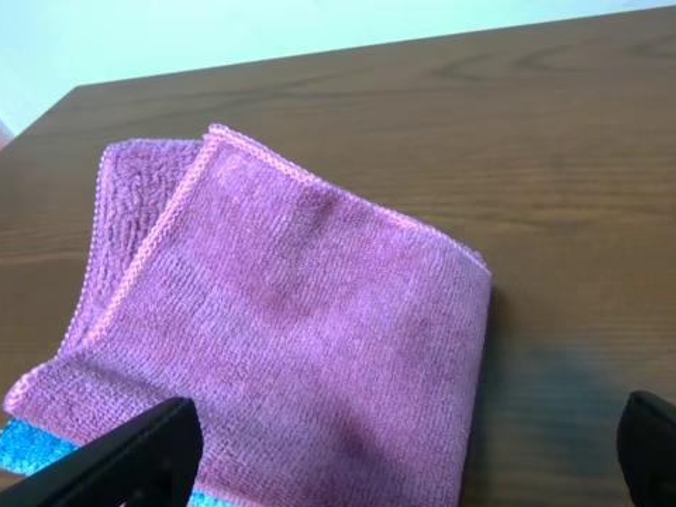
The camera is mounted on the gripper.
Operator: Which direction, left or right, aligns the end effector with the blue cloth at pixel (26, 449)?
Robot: left
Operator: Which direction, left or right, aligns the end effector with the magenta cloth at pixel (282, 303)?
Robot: left
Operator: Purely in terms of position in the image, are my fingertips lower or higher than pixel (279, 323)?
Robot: lower
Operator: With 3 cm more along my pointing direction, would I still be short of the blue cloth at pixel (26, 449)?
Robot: yes
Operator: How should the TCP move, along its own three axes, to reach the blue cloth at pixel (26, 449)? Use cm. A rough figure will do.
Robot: left by 14 cm, down by 7 cm, forward by 5 cm
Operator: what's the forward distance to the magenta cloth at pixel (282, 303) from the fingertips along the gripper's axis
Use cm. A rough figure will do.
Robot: 8 cm
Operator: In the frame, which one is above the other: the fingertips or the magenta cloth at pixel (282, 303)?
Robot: the magenta cloth at pixel (282, 303)
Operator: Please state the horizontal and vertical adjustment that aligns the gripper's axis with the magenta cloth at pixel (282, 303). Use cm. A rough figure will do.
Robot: left by 4 cm, down by 2 cm
